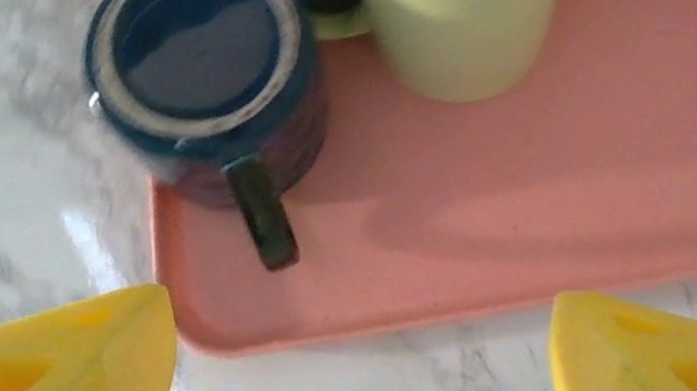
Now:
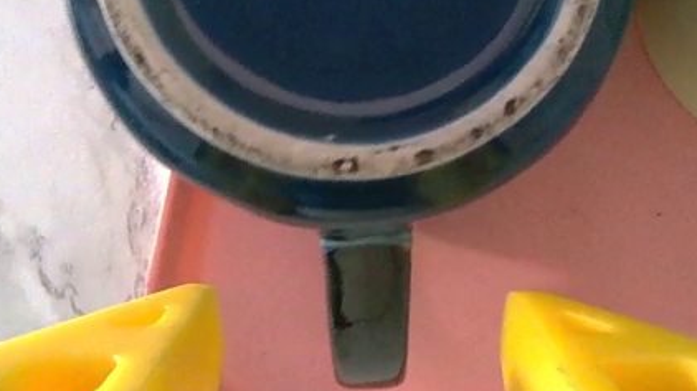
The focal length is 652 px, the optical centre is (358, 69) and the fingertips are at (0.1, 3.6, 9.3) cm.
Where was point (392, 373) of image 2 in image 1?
[287, 251]
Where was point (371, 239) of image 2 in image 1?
[243, 157]
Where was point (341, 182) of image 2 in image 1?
[217, 133]
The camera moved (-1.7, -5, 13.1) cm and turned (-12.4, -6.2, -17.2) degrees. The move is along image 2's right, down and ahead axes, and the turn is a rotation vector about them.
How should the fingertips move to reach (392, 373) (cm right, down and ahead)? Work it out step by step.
In image 1: (287, 251)
Lens distortion: small
With the camera's turn undone = (287, 251) rotated by (12.4, 6.2, 17.2) degrees = (330, 89)
Parallax in y = 89 − 373 = -284 px
Pixels from centre = 89 − 69 = 20 px
Depth = (focal length × move down − pixels from centre × move ahead) ÷ parallax = (652 × (-5) − 20 × 13.1) ÷ (-284) = (-3260 − 262) ÷ (-284) = -3522 ÷ (-284) = 12.4 cm
Right of the camera = (x − centre x) × depth ÷ focal length = (392 − 358) × 12.4 ÷ 652 = 0.6 cm
Down from the camera = (y − centre y) × depth ÷ focal length = (373 − 69) × 12.4 ÷ 652 = 5.8 cm
From the fingertips = (right, down, depth) − fingertips = (0.6, 5.8, 12.4) − (0.1, 3.6, 9.3) = (0.5, 2.2, 3.1) cm
Between the fingers? no
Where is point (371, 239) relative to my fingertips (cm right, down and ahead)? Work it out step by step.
In image 1: (243, 157)
Lens distortion: small
With the camera's turn undone = (243, 157) rotated by (12.4, 6.2, 17.2) degrees = (314, -10)
Parallax in y = -10 − 239 = -249 px
Pixels from centre = -10 − 69 = -79 px
Depth = (focal length × move down − pixels from centre × move ahead) ÷ parallax = (652 × (-5) − (-79) × 13.1) ÷ (-249) = (-3260 − (-1034.9)) ÷ (-249) = -2225.1 ÷ (-249) = 8.9 cm
Right of the camera = (x − centre x) × depth ÷ focal length = (371 − 358) × 8.9 ÷ 652 = 0.2 cm
Down from the camera = (y − centre y) × depth ÷ focal length = (239 − 69) × 8.9 ÷ 652 = 2.3 cm
From the fingertips = (right, down, depth) − fingertips = (0.2, 2.3, 8.9) − (0.1, 3.6, 9.3) = (0.1, -1.3, -0.4) cm
Between the fingers? maybe
